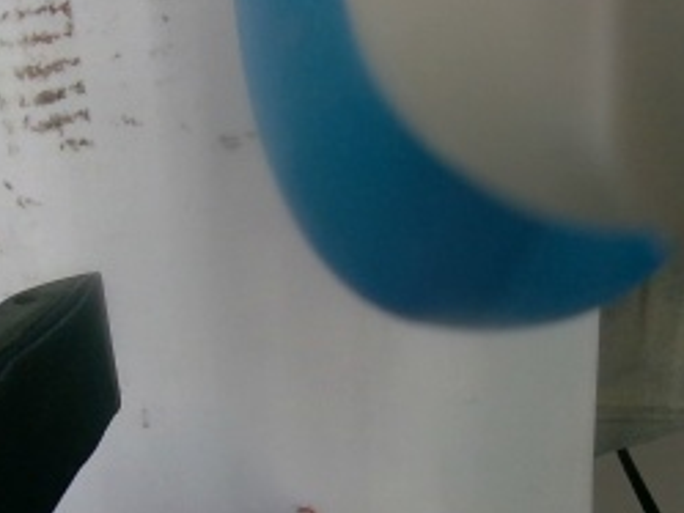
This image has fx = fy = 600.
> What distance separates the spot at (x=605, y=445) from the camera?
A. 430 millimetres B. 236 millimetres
A
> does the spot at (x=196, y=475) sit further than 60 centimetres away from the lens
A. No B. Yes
A
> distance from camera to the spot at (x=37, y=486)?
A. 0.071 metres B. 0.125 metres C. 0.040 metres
A
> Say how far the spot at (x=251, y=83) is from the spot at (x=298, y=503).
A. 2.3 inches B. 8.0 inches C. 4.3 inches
B
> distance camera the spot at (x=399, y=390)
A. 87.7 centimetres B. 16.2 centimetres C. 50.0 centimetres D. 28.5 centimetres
D
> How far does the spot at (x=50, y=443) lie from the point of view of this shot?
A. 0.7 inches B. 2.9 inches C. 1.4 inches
B
